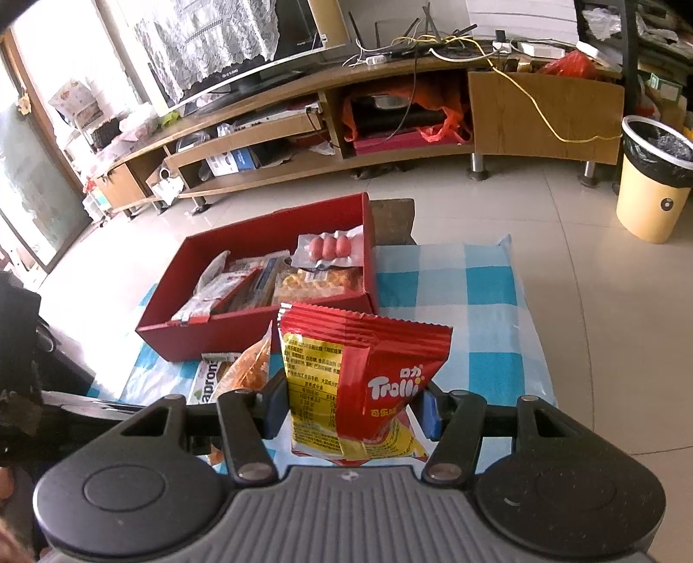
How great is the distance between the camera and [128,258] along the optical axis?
1.274m

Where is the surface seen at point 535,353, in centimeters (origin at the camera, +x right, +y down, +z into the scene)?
(18.5, 5.1, 28.0)

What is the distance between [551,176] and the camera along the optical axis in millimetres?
826

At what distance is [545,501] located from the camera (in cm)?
4.2

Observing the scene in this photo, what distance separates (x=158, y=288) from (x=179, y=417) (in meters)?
0.366

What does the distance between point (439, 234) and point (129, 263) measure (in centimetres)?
132.7

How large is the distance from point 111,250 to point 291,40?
144.5cm

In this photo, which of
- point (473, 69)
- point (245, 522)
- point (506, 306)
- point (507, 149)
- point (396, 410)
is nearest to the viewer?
point (245, 522)

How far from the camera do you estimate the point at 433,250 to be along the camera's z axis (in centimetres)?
38.9

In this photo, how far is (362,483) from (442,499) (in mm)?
15

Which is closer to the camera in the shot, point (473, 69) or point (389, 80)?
point (473, 69)

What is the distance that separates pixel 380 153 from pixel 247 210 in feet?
1.793

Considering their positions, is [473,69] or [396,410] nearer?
[396,410]

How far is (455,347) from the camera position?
290 millimetres

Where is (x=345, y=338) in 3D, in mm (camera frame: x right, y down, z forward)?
(-1, 13, 114)

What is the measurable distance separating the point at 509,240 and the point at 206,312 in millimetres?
379

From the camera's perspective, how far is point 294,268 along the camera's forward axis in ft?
1.265

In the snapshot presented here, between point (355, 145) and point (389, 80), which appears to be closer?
point (389, 80)

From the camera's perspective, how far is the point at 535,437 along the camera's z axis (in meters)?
0.062

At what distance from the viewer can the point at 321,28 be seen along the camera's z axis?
730mm

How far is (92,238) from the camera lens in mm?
1741

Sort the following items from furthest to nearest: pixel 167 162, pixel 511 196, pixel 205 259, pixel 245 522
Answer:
1. pixel 167 162
2. pixel 511 196
3. pixel 205 259
4. pixel 245 522

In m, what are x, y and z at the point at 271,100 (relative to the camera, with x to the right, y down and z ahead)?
(-0.223, -0.574, 0.777)
